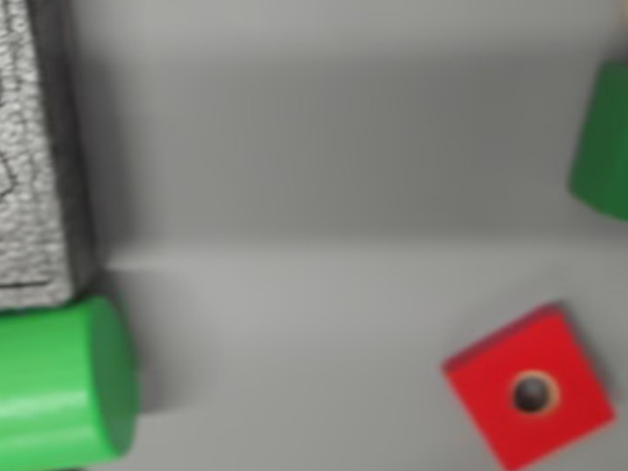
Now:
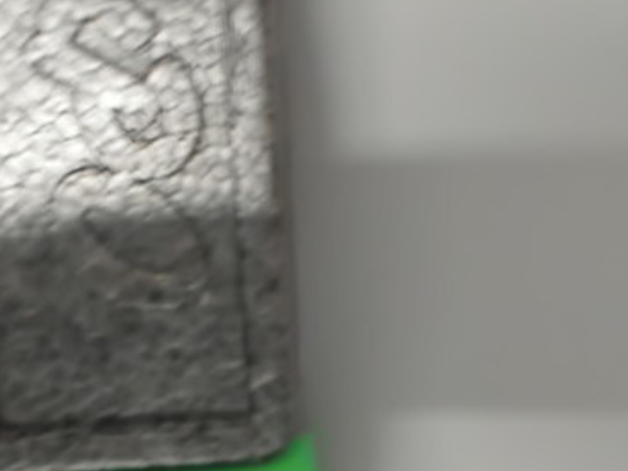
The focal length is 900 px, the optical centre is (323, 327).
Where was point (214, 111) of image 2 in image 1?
[8, 81]
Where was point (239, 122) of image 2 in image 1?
[23, 87]
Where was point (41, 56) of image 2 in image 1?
out of view
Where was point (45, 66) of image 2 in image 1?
out of view
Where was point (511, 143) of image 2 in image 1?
[233, 102]
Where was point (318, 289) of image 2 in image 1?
[113, 204]
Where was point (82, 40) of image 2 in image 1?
out of view
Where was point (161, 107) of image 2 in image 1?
out of view
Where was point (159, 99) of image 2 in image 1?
out of view
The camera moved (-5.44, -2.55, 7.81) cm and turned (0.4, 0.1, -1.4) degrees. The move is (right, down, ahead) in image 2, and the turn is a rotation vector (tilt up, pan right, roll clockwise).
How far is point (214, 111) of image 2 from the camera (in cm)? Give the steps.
Match in image 1: (8, 81)
Lens distortion: small
Without the rotation = (8, 81) rotated by (-0.4, -0.1, 1.4) degrees = (13, 80)
Parallax in x = 13 − 214 = -201 px
Pixels from centre = 13 − 323 = -310 px
Depth = (focal length × move right − pixels from centre × move ahead) / parallax = (900 × (-5.44) − (-310) × 7.81) / (-201) = (-4896 − (-2421.1)) / (-201) = -2474.9 / (-201) = 12.3 cm
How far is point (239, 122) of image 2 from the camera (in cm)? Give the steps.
Match in image 1: (23, 87)
Lens distortion: small
Without the rotation = (23, 87) rotated by (-0.4, -0.1, 1.4) degrees = (28, 86)
Parallax in x = 28 − 239 = -211 px
Pixels from centre = 28 − 323 = -295 px
Depth = (focal length × move right − pixels from centre × move ahead) / parallax = (900 × (-5.44) − (-295) × 7.81) / (-211) = (-4896 − (-2303.95)) / (-211) = -2592.05 / (-211) = 12.3 cm
